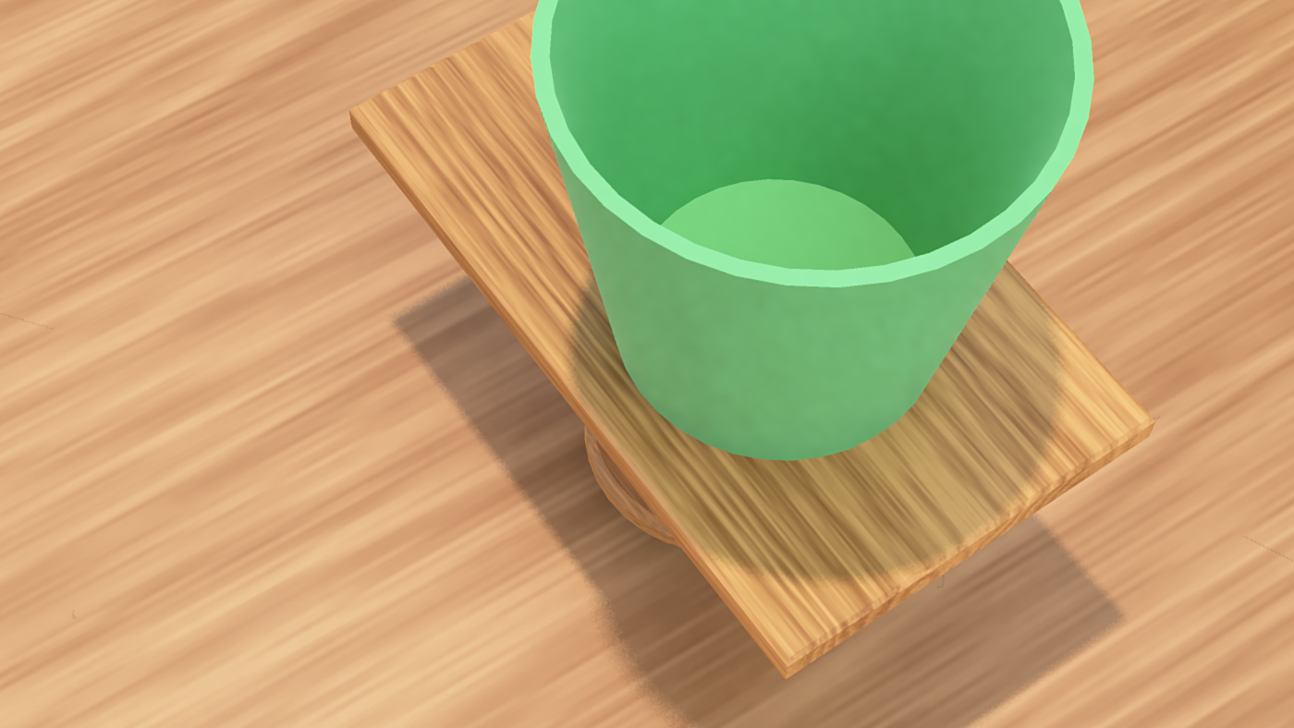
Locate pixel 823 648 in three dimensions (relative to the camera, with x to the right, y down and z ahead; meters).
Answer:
(0.031, 0.050, 0.407)

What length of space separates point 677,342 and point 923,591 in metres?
0.130

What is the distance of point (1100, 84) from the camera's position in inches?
21.89

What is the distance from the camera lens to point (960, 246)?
34.8cm

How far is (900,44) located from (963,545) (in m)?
0.091

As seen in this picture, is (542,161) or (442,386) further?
(442,386)

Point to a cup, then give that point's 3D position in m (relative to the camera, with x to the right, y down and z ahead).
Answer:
[803,187], at (0.031, -0.034, 0.447)

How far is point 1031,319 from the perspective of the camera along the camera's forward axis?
1.436 feet

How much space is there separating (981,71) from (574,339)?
9.2 centimetres

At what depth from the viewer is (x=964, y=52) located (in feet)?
1.320

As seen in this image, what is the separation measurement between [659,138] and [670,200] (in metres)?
0.018

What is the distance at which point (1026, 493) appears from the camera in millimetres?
419

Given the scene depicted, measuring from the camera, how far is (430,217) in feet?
1.477

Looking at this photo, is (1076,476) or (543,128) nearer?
(1076,476)

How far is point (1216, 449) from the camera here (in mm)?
506

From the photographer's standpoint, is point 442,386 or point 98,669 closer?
point 98,669

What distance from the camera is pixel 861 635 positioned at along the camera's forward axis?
0.483 m

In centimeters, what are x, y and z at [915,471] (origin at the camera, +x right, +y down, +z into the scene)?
(4.9, 2.0, 42.1)
